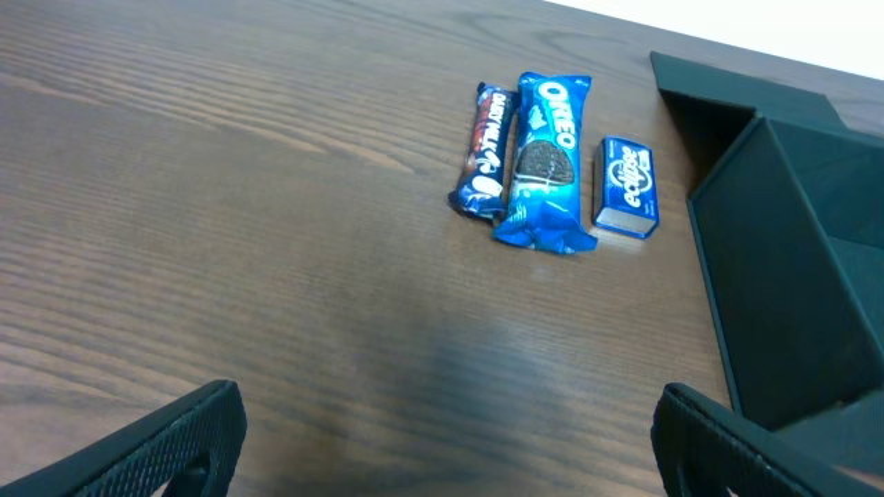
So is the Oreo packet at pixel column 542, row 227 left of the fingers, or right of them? right
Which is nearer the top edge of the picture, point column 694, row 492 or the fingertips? the fingertips
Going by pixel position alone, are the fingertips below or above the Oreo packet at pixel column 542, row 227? below
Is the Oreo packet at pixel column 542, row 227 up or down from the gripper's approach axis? down
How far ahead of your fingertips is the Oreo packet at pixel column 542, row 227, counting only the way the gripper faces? approx. 170 mm
